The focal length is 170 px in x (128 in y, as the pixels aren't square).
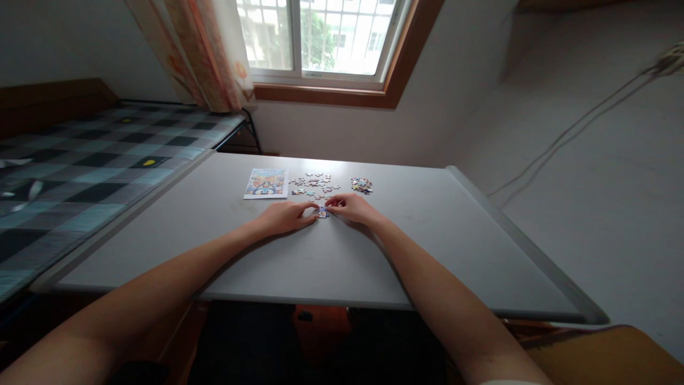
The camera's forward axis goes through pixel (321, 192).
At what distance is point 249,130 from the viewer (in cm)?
112.7

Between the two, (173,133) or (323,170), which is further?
(173,133)

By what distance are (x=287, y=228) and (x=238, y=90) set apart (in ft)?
3.84

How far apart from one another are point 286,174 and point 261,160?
126mm

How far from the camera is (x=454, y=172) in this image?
533 mm

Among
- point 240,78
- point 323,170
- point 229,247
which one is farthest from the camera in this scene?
point 240,78

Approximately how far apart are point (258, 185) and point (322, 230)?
236 millimetres

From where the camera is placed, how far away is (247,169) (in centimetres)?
49.9

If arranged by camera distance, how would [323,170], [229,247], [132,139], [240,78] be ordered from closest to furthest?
[229,247] → [323,170] → [132,139] → [240,78]

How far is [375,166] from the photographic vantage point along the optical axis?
54.7cm

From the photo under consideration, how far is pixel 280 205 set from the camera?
332mm

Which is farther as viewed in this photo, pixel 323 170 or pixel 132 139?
pixel 132 139

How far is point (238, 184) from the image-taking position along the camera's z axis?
0.44m

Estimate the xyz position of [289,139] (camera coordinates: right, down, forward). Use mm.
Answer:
(-254, -552, 1333)

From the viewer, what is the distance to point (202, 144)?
0.79 m

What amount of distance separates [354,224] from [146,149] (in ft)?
3.20

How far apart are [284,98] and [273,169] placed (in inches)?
35.36

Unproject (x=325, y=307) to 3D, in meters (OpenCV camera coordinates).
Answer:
(0.014, 0.684, 0.759)

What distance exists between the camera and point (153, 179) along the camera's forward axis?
0.57 m

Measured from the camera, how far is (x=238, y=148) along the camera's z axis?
1.08 metres

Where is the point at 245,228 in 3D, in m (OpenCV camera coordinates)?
(-0.130, 0.080, 0.287)

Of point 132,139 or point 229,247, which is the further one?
point 132,139

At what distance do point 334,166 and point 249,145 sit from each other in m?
0.91
